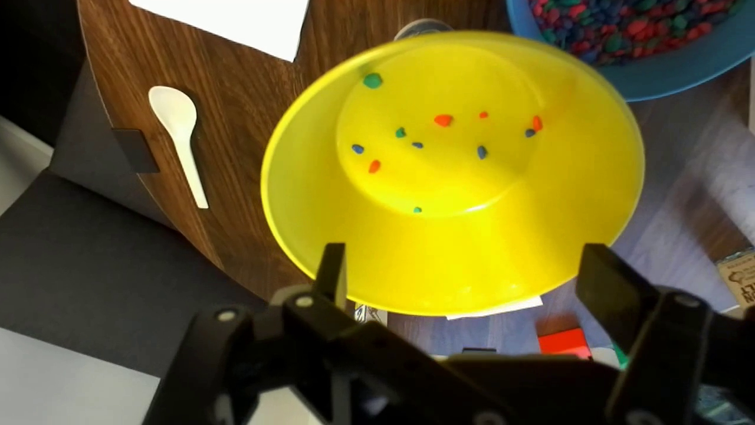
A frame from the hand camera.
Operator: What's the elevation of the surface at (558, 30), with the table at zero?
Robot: 4.3 centimeters
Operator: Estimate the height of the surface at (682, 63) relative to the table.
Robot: 5.5 centimeters
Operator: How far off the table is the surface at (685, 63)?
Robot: 5.6 centimeters
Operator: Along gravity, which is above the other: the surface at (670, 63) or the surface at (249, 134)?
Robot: the surface at (670, 63)
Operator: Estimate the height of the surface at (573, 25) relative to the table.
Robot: 4.1 centimeters
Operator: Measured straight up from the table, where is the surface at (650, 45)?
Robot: 4.5 centimeters
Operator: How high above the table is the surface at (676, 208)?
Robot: 0.0 centimeters
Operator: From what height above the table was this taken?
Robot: 32.8 centimeters
